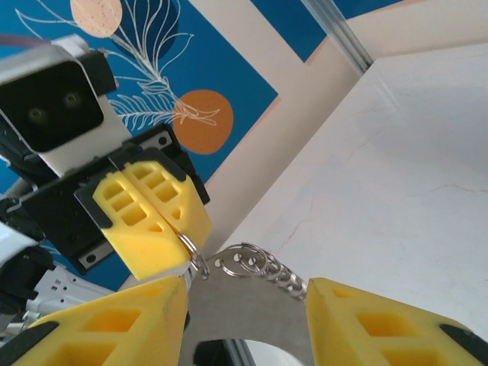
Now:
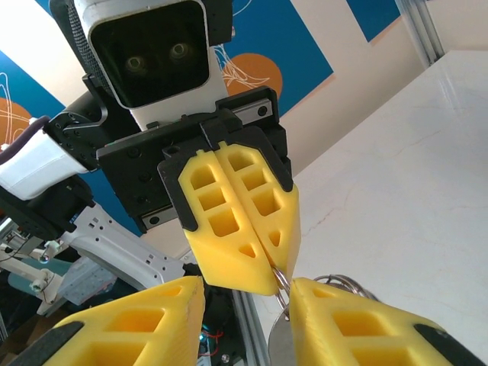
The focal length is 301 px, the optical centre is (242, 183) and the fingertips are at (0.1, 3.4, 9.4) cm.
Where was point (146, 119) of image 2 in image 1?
[63, 167]
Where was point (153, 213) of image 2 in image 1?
[88, 252]
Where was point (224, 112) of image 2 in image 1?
[127, 144]
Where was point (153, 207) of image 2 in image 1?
[86, 243]
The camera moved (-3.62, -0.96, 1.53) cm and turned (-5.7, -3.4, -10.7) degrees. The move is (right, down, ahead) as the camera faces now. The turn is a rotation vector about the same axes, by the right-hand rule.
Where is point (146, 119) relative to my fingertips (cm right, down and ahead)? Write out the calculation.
In image 1: (63, 167)
Lens distortion: small
Without the rotation = (63, 167) rotated by (5.7, 3.4, 10.7) degrees = (92, 107)
Disparity in x = 92 - 146 = -54 px
Pixels from centre = 92 - 242 = -150 px
Depth = (focal length × move right - pixels from centre × move ahead) / disparity = (301 × (-3.62) - (-150) × 1.53) / (-54) = (-1089.62 - (-229.5)) / (-54) = -860.12 / (-54) = 15.9 cm
Right of the camera = (x - centre x) × depth / focal length = (146 - 242) × 15.9 / 301 = -5.1 cm
Down from the camera = (y - centre y) × depth / focal length = (119 - 183) × 15.9 / 301 = -3.4 cm
From the fingertips = (right, down, depth) - fingertips = (-5.1, -3.4, 15.9) - (0.1, 3.4, 9.4) = (-5.2, -6.8, 6.5) cm
Is that point where the fingertips would close? no
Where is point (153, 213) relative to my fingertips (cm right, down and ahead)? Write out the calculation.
In image 1: (88, 252)
Lens distortion: small
Without the rotation = (88, 252) rotated by (5.7, 3.4, 10.7) degrees = (105, 193)
Disparity in x = 105 - 153 = -48 px
Pixels from centre = 105 - 242 = -137 px
Depth = (focal length × move right - pixels from centre × move ahead) / disparity = (301 × (-3.62) - (-137) × 1.53) / (-48) = (-1089.62 - (-209.61)) / (-48) = -880.01 / (-48) = 18.3 cm
Right of the camera = (x - centre x) × depth / focal length = (153 - 242) × 18.3 / 301 = -5.4 cm
Down from the camera = (y - centre y) × depth / focal length = (213 - 183) × 18.3 / 301 = 1.8 cm
From the fingertips = (right, down, depth) - fingertips = (-5.4, 1.8, 18.3) - (0.1, 3.4, 9.4) = (-5.5, -1.6, 8.9) cm
Is that point where the fingertips would close? no
